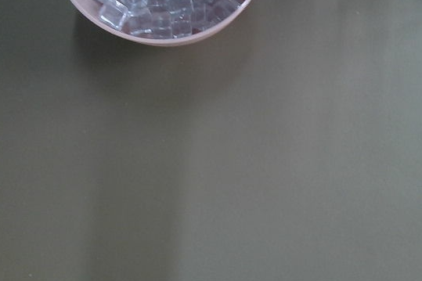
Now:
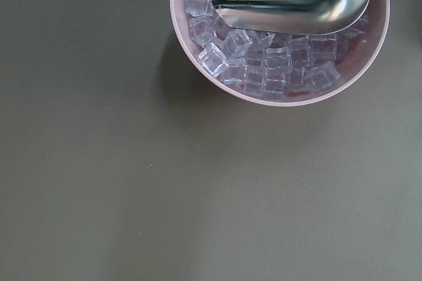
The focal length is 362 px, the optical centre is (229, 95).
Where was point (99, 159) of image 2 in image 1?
[31, 135]
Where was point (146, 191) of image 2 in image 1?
[83, 156]
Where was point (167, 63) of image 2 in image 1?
[80, 29]
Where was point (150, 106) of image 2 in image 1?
[72, 74]
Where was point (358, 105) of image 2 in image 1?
[275, 34]
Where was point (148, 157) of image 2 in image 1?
[79, 124]
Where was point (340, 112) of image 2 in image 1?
[258, 44]
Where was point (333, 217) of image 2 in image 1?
[267, 145]
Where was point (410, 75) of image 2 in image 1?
out of view
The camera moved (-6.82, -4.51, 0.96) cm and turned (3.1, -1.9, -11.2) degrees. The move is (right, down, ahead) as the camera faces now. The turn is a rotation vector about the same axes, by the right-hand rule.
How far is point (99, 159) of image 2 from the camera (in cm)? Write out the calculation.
In image 1: (31, 135)
Lens distortion: small
Corrected for the turn = (31, 135) rotated by (-3.1, 1.9, 11.2) degrees = (40, 116)
Shift in x = 40 - 99 = -59 px
Pixels from centre = 40 - 229 = -189 px
Depth = (focal length · move right - pixels from centre · move ahead) / shift = (362 · (-6.82) - (-189) · 0.96) / (-59) = (-2468.84 - (-181.44)) / (-59) = -2287.4 / (-59) = 38.8 cm
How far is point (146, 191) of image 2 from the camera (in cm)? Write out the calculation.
In image 1: (83, 156)
Lens distortion: small
Corrected for the turn = (83, 156) rotated by (-3.1, 1.9, 11.2) degrees = (85, 147)
Shift in x = 85 - 146 = -61 px
Pixels from centre = 85 - 229 = -144 px
Depth = (focal length · move right - pixels from centre · move ahead) / shift = (362 · (-6.82) - (-144) · 0.96) / (-61) = (-2468.84 - (-138.24)) / (-61) = -2330.6 / (-61) = 38.2 cm
